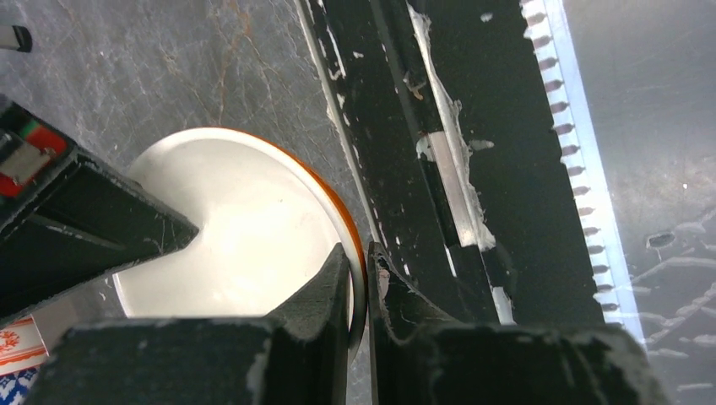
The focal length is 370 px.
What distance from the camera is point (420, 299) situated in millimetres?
88

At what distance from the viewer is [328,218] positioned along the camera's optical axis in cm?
16.2

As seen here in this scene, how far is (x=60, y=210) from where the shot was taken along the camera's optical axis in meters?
0.117

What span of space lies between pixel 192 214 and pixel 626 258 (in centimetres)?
21.5

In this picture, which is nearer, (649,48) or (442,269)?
(649,48)

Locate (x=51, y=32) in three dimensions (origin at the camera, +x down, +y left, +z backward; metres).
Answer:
(-0.156, 0.284, -0.329)

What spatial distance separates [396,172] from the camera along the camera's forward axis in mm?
224

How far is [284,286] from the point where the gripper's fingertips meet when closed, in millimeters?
53

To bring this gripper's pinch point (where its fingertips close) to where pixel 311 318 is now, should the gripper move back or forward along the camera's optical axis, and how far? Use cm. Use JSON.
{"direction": "back", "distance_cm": 7.5}

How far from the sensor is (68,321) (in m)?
0.334

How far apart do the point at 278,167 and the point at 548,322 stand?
171 mm

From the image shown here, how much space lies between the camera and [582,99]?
174 millimetres

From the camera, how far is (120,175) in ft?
0.427

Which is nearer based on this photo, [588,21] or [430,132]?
[588,21]

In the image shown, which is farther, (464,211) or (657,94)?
(464,211)

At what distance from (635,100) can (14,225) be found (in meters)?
0.240

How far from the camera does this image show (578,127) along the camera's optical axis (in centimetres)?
17.7

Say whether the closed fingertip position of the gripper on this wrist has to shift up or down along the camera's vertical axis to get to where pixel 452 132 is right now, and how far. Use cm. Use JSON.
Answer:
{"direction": "up", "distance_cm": 5.8}

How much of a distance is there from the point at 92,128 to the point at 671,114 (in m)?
0.432

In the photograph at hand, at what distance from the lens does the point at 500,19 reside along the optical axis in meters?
0.179

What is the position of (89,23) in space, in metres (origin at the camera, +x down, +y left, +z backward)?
(-0.153, 0.233, -0.306)

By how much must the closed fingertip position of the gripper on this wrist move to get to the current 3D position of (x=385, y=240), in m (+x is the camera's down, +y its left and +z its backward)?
(0.006, -0.016, -0.090)

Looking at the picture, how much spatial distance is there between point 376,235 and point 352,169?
0.047 m

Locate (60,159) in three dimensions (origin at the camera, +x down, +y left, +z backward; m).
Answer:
(-0.012, 0.083, -0.099)

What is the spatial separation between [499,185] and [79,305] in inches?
19.30

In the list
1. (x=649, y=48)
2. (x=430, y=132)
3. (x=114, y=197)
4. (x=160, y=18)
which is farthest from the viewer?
(x=160, y=18)

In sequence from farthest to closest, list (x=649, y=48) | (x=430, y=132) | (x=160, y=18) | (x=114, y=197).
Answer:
(x=160, y=18) > (x=430, y=132) > (x=649, y=48) > (x=114, y=197)
